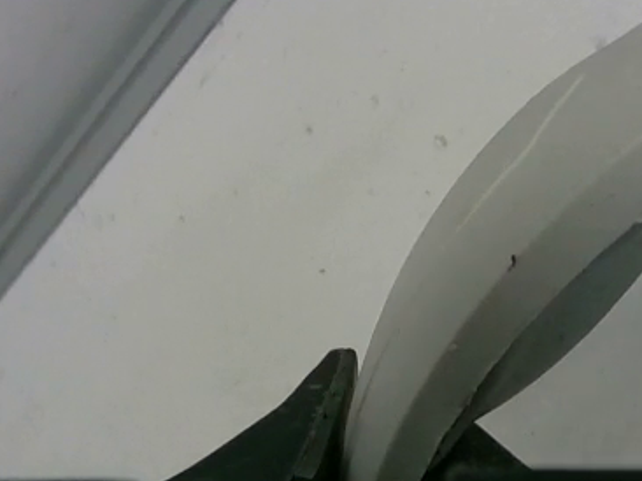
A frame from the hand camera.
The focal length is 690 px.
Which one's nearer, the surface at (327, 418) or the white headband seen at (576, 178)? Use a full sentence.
Between the surface at (327, 418) and the white headband seen at (576, 178), the one closer to the camera is the white headband seen at (576, 178).
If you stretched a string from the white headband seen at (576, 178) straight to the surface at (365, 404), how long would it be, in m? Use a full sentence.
The real-world distance between the white headband seen at (576, 178) and the surface at (365, 404) is approximately 0.039 m.
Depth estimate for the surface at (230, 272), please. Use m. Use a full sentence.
Along the camera's viewing axis, the surface at (230, 272) is 0.423 m out.
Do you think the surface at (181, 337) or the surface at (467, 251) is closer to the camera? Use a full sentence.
In the comparison between the surface at (181, 337) and the surface at (467, 251), the closer to the camera is the surface at (467, 251).
